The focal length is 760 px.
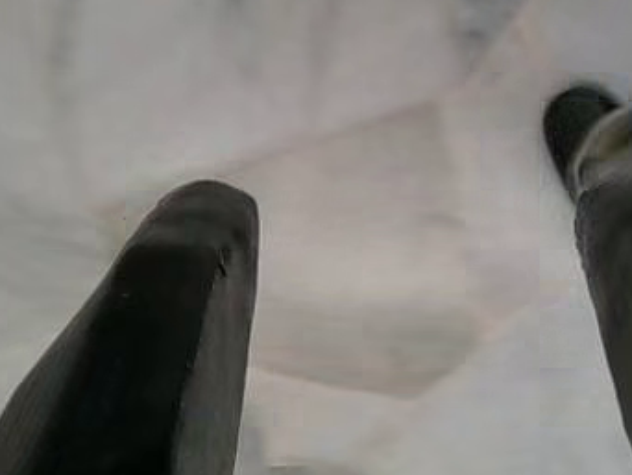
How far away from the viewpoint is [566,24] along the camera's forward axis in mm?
581

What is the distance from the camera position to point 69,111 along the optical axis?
2.339 feet

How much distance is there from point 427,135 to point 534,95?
0.095 meters

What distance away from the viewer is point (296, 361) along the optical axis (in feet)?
2.346

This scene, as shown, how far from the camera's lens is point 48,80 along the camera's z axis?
2.339 ft

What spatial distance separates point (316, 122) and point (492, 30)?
168mm

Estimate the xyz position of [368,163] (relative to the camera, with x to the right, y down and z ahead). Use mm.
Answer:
(47, -64, 649)

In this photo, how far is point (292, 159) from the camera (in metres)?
0.664

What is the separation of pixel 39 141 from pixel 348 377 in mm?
371

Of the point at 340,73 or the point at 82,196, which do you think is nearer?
the point at 340,73

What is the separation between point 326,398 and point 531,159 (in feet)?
0.951

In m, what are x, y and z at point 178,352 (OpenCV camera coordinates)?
(-0.011, 0.010, 0.066)

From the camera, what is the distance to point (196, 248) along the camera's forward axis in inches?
3.08

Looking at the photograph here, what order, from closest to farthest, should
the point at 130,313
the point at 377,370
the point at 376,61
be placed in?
1. the point at 130,313
2. the point at 376,61
3. the point at 377,370

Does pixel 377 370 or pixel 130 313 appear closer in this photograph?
pixel 130 313

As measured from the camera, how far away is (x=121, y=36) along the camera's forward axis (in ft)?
2.204

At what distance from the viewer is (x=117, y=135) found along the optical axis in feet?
2.300

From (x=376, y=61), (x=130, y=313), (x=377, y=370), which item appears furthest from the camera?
(x=377, y=370)

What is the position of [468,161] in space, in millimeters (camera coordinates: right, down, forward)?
(130, -64, 629)

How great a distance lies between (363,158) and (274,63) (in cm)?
11.2

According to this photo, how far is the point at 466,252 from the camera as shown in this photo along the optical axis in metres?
0.650

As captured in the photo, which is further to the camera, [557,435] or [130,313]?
[557,435]

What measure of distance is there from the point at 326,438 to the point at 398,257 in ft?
0.628
